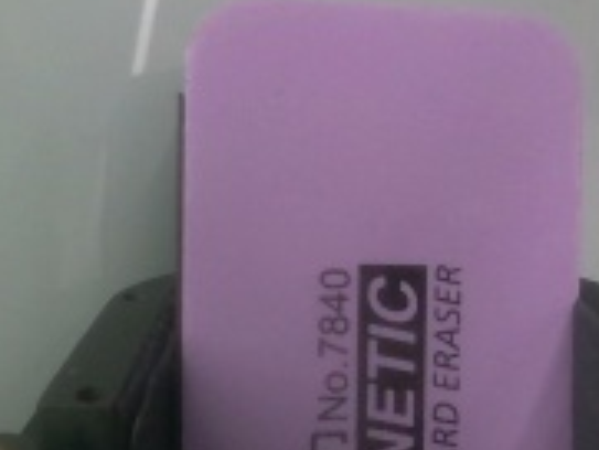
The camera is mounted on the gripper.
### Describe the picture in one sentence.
A purple magnetic board eraser with dark sideways printing is seen up close against a pale, glossy surface, with dark gripper parts on either side.

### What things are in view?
A purple board eraser, dark gripper parts and a pale, shiny surface.

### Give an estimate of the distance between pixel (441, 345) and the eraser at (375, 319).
about 0.8 centimetres

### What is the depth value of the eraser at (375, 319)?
about 7.9 centimetres

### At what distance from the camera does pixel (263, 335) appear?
about 7.8 centimetres

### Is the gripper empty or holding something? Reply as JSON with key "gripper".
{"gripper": "holding something"}

